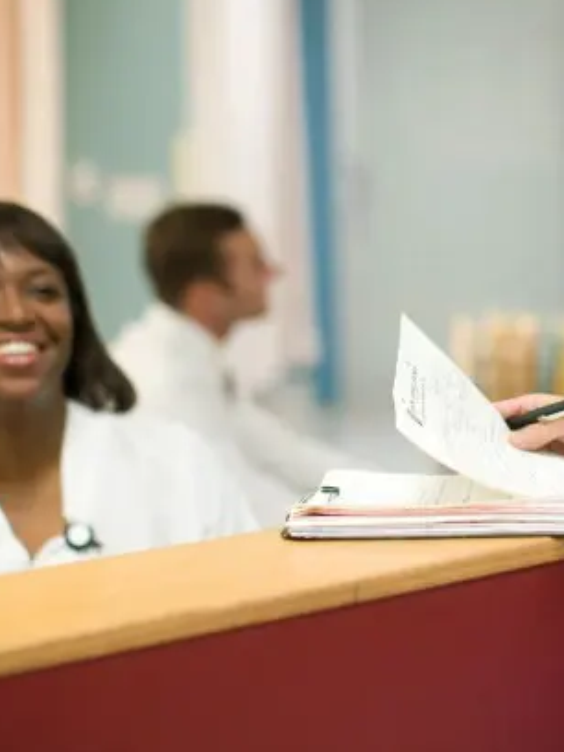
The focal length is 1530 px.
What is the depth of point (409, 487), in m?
1.19
